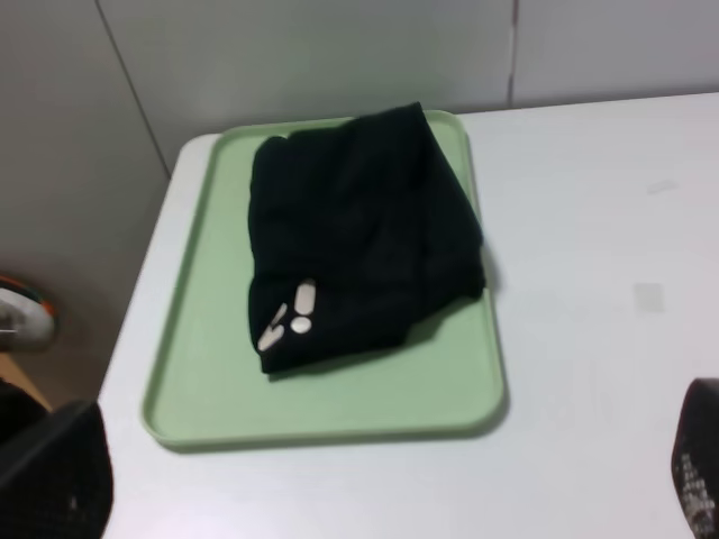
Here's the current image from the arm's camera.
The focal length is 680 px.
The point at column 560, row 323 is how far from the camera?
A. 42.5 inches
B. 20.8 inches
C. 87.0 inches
B
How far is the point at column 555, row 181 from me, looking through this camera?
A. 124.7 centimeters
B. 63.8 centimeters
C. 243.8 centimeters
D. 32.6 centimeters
B
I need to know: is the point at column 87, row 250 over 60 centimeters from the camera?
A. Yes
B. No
A
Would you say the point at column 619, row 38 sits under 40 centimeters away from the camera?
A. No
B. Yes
A
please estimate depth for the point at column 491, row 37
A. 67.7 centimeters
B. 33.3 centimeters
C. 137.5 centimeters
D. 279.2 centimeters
A
